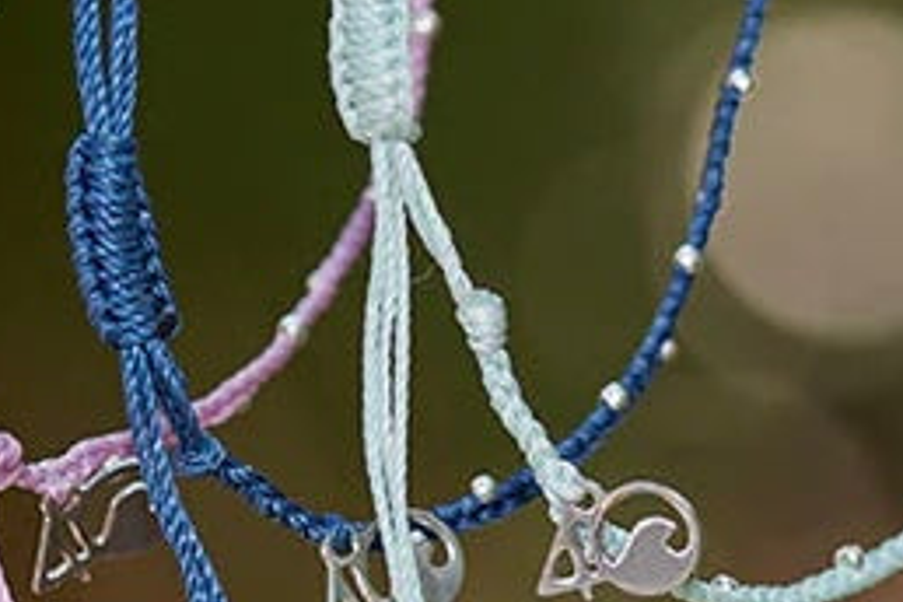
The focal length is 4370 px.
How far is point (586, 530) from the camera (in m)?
0.238
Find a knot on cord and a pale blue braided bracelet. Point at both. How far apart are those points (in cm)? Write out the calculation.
Knot on cord: at (110, 243), depth ≈ 24.1 cm
Pale blue braided bracelet: at (484, 320), depth ≈ 23.9 cm
Difference in the image plane ≈ 2.1 cm
Depth difference = 24.1 - 23.9 = 0.2 cm
Straight-line distance = √(difference in the image plane² + depth difference²) = √(2.1² + 0.2²) = 2.1 cm
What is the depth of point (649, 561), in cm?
23.8
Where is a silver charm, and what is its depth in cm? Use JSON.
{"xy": [621, 544], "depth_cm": 23.9}
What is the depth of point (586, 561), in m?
0.239
